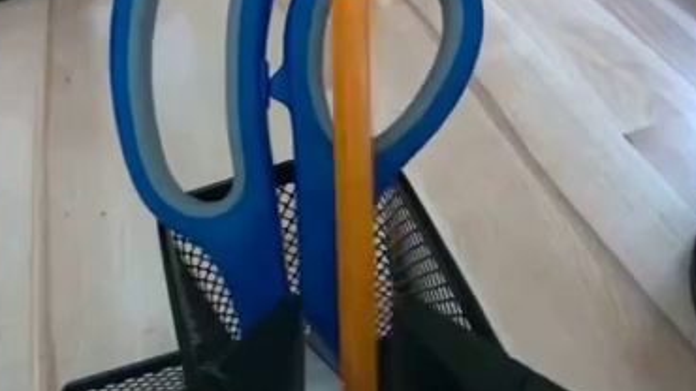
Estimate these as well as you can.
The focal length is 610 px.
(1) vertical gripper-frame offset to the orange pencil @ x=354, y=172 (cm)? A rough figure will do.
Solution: Up: 3 cm
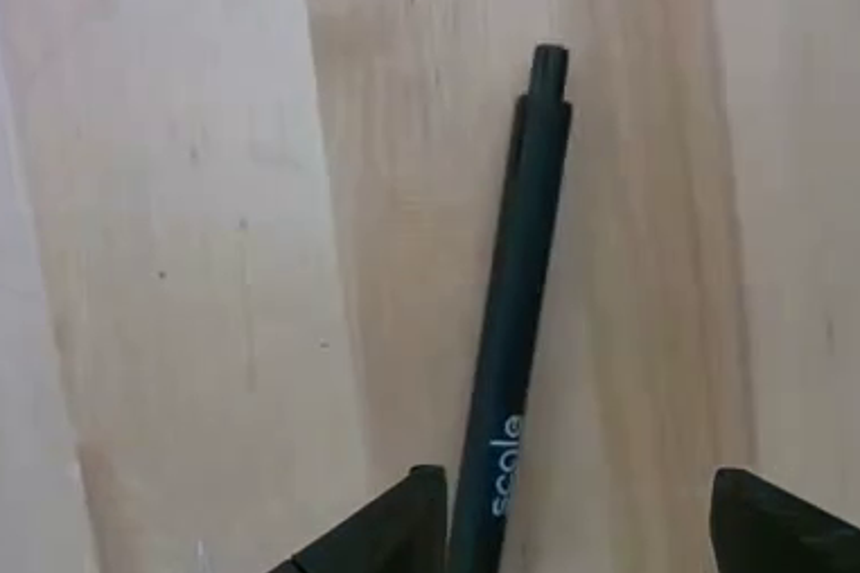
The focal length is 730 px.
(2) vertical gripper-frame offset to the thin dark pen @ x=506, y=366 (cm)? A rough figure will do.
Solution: Up: 1 cm
